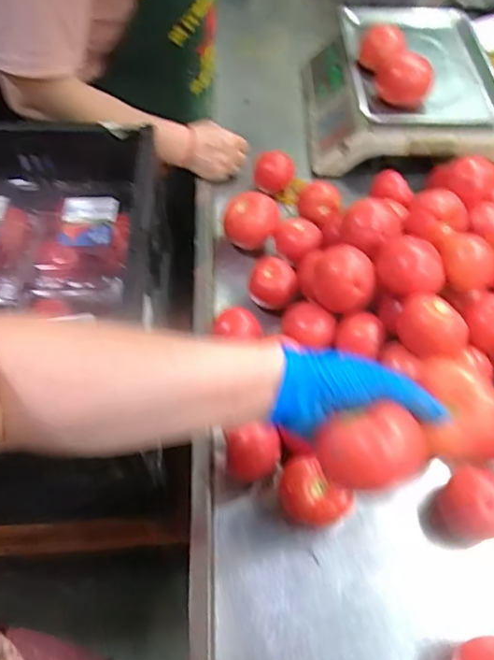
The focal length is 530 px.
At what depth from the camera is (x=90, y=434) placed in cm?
35.9

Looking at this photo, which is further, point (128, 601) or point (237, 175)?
point (128, 601)

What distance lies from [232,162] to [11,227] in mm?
359

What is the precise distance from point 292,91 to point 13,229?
72.0cm

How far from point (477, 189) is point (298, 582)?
56.8cm

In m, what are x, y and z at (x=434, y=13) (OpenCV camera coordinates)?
(0.342, -0.575, 0.950)

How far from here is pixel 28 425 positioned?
0.347m

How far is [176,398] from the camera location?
36.8 centimetres

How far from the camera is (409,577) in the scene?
1.895 feet

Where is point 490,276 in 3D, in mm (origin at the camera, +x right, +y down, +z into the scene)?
(301, -66, 637)

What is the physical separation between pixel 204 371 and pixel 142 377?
0.145 ft

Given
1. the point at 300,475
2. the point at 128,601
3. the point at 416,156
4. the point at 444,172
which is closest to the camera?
the point at 300,475

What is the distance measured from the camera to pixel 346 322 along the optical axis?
65.6 centimetres

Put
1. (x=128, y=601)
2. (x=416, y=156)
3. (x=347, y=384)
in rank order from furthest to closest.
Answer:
1. (x=128, y=601)
2. (x=416, y=156)
3. (x=347, y=384)

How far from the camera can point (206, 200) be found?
34.18 inches

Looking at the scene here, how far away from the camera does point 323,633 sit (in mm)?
528

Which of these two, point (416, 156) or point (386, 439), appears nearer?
point (386, 439)

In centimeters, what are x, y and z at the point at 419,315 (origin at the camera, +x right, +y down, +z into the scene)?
(20.1, -1.7, 60.2)

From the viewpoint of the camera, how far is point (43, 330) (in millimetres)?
345

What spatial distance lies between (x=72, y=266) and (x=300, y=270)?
286 millimetres

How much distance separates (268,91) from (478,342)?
75.5cm

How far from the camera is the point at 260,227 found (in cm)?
76.6
